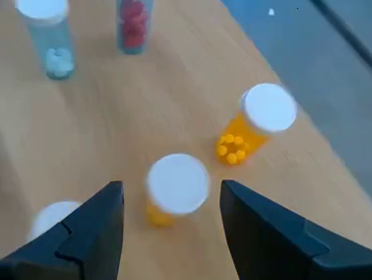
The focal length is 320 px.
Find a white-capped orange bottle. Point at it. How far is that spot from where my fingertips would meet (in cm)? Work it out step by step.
Where the fingertips would meet: pixel (177, 192), depth ~ 10.9 cm
White-capped orange bottle: pixel (173, 190), depth ~ 13.4 cm
Forward = object depth - fingertip depth = 13.4 - 10.9 = 2.5 cm
Right of the fingertips ~ 0.0 cm
Down from the fingertips ~ 0.3 cm
Straight-line distance = sqrt(forward**2 + right**2 + down**2) = sqrt(2.5**2 + 0.0**2 + 0.3**2) = 2.5 cm
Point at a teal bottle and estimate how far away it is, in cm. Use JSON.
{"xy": [46, 28], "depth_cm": 16.9}
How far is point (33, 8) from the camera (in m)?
0.163
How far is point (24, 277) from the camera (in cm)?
3.7
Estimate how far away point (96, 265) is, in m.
0.068
